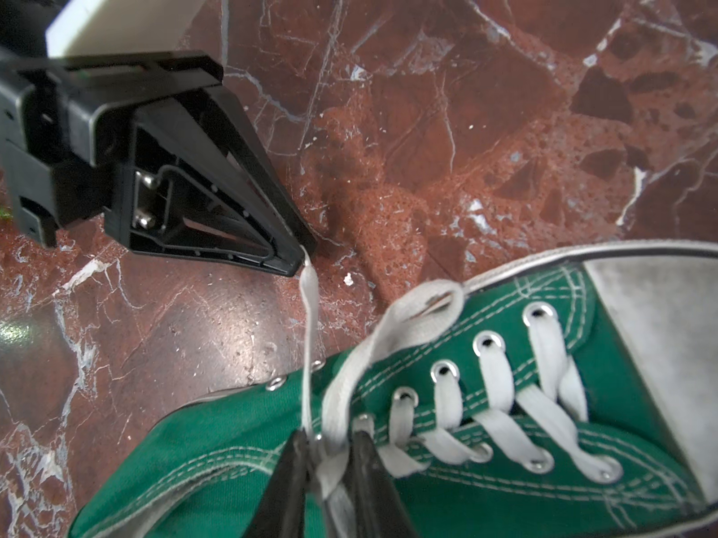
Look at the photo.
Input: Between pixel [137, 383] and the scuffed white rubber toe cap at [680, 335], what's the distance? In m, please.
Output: About 0.246 m.
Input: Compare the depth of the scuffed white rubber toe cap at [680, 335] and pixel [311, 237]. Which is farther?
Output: Pixel [311, 237].
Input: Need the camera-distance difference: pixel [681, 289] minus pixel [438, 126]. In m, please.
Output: About -0.071 m.
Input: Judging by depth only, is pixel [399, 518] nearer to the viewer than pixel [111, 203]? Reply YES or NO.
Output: YES.
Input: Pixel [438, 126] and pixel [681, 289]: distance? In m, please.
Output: About 0.120 m.
